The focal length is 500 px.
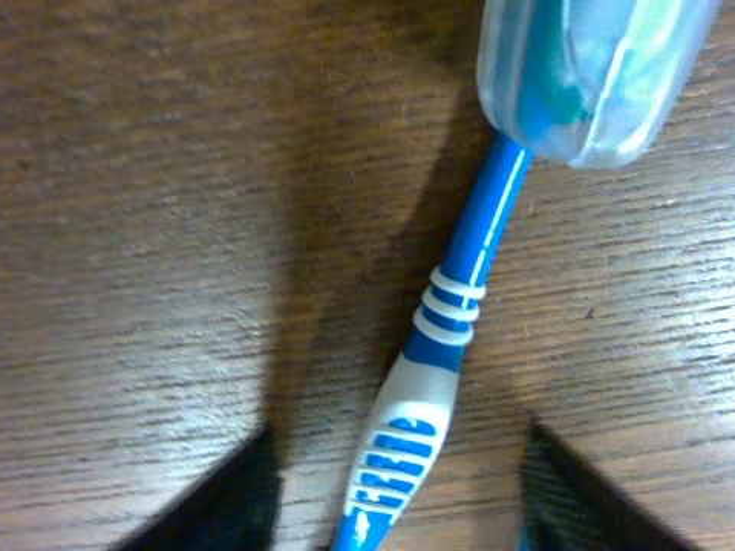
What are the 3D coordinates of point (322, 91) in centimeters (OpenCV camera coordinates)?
(-0.6, -2.5, 6.9)

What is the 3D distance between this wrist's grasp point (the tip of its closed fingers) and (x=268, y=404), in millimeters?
26

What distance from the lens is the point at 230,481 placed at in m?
0.073

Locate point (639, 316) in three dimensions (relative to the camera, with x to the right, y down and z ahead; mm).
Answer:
(47, 7, 81)

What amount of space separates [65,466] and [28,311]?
0.120ft

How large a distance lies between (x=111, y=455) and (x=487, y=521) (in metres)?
0.079

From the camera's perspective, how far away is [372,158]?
2.85 inches

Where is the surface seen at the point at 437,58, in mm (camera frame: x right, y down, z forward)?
(9, -29, 66)

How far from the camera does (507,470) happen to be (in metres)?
0.099

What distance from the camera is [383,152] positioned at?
0.072m

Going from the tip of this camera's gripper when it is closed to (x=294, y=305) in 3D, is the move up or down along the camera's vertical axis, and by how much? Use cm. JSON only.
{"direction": "up", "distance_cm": 2.9}

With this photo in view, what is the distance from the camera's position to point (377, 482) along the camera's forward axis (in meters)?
0.079

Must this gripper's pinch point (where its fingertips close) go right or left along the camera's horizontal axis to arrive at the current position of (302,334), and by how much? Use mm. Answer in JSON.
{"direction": "left", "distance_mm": 17}

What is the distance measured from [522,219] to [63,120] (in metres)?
0.068

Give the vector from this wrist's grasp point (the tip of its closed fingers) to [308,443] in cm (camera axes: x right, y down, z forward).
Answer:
(-1.8, -0.1, 0.3)

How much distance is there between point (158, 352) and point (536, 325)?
0.066 meters

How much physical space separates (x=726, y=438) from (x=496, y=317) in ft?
0.184

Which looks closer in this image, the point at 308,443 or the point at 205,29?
the point at 205,29

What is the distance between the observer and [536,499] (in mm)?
81

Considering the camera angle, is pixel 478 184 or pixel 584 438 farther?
pixel 584 438

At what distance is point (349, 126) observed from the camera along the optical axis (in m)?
0.071

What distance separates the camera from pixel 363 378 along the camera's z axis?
90 mm

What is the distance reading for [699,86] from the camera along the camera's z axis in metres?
0.065
